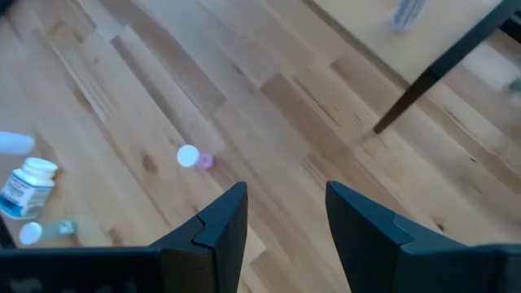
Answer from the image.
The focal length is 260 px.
Operator: Would the fingers be to the left of the pink bottle at x=192, y=158 in this picture? Answer in JSON.
Robot: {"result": false}
Operator: Toward the pink bottle at x=192, y=158: must the small white bottle at x=29, y=184 shift left or right in the frame? Answer in JSON.
Robot: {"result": "right"}
